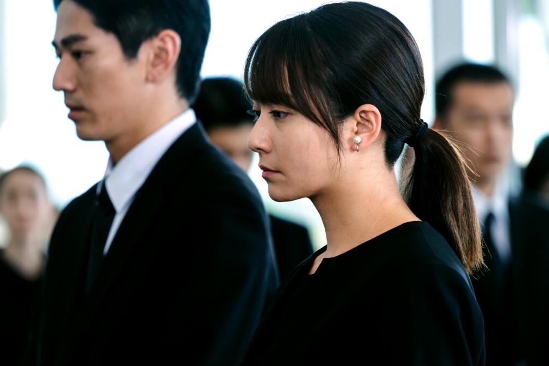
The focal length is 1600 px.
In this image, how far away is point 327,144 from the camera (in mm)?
2225

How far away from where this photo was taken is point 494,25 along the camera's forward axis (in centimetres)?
752

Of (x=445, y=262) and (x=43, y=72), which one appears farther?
(x=43, y=72)

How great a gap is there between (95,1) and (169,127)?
0.30m

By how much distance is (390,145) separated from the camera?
2298 millimetres

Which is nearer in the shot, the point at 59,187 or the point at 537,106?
the point at 537,106

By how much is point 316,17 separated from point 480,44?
5.26m

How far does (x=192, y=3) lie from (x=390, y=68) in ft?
3.99

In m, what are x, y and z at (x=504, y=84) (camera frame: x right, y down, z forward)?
(0.74, -0.31, 5.15)

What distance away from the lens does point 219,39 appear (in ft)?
24.3

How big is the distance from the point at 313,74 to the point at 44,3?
7415mm

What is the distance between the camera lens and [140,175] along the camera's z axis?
3227mm

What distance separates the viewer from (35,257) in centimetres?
666

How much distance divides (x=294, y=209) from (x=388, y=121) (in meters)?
6.11

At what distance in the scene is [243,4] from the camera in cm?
752

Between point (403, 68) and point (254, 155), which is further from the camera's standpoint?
point (254, 155)

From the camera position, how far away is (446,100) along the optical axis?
527 cm

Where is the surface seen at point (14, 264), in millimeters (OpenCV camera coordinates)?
(-1058, 332, 6516)

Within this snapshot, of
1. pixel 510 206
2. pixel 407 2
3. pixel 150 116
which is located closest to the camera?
pixel 150 116

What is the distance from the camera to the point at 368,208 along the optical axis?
2.25 m

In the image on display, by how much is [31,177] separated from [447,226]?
483 cm

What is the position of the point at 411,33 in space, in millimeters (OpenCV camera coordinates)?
(199, -218, 2339)

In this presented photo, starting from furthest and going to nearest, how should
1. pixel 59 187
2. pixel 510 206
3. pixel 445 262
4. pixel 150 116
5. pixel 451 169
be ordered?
pixel 59 187 → pixel 510 206 → pixel 150 116 → pixel 451 169 → pixel 445 262
